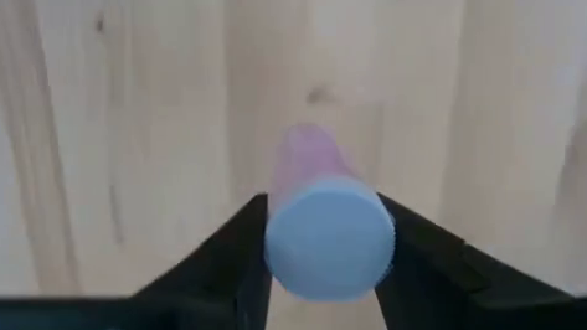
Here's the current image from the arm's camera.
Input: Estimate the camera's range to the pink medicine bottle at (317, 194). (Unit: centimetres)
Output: Maybe 8.1 cm.
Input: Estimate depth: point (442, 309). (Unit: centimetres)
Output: Roughly 6.8 cm.
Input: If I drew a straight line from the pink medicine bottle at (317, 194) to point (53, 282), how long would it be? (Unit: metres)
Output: Approximately 0.230 m.
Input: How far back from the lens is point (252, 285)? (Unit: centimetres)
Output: The camera is 7.7 cm from point (252, 285).
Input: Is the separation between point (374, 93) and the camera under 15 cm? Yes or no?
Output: No.
